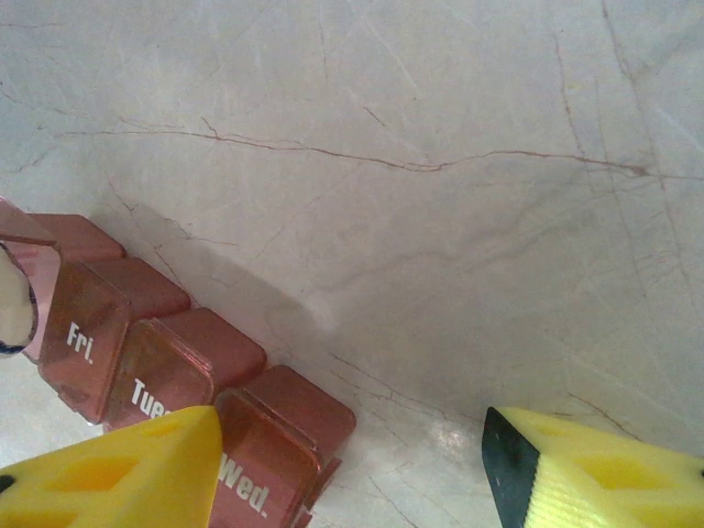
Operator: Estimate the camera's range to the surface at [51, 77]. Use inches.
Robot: 5.5
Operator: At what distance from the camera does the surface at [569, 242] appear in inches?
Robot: 3.3
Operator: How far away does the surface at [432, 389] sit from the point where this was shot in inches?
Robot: 3.9
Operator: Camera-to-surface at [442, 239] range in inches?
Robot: 3.7
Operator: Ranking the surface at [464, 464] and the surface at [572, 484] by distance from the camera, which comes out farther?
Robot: surface at [464, 464]
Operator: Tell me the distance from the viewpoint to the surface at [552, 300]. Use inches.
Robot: 3.4
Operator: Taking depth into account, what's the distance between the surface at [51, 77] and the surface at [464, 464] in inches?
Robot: 6.6
